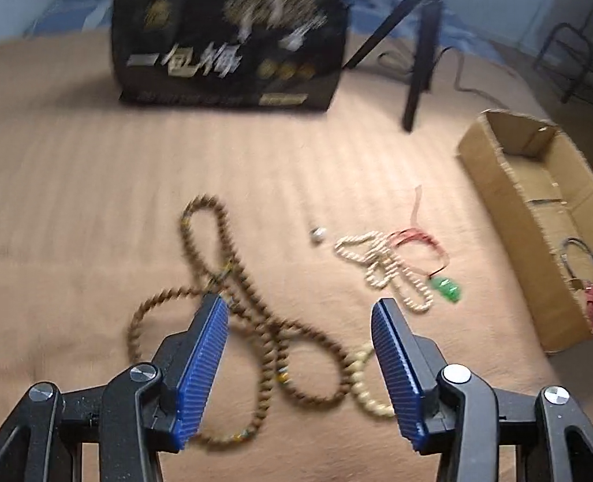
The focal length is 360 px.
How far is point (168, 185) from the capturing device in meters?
0.284

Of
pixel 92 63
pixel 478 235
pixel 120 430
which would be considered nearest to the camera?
pixel 120 430

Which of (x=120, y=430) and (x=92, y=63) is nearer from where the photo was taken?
(x=120, y=430)

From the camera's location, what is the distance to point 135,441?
5.9 centimetres

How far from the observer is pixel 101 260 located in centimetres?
23.7

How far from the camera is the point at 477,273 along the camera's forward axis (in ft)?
0.964

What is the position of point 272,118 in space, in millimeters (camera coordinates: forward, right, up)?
(354, -25, 127)

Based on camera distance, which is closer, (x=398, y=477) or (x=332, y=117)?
(x=398, y=477)

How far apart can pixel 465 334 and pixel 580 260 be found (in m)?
0.214

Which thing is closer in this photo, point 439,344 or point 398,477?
point 398,477

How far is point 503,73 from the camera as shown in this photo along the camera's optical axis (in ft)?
1.881

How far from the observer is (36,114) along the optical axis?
297 millimetres

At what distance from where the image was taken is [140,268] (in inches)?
9.52

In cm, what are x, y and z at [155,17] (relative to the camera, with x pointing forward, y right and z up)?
(26.6, -13.3, 20.7)

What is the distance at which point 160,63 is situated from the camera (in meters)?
0.298

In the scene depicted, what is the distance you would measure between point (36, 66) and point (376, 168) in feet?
1.491

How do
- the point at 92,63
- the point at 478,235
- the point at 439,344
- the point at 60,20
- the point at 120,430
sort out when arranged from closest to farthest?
the point at 120,430, the point at 439,344, the point at 478,235, the point at 92,63, the point at 60,20

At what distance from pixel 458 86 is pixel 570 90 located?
5.039 feet

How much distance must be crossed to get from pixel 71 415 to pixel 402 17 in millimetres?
456

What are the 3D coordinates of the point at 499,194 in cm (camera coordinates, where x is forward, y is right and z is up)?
(30.5, 19.8, 4.3)

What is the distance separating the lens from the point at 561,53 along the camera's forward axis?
1.658 metres

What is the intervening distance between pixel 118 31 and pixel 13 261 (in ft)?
0.750

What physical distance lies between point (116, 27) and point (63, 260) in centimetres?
21.8
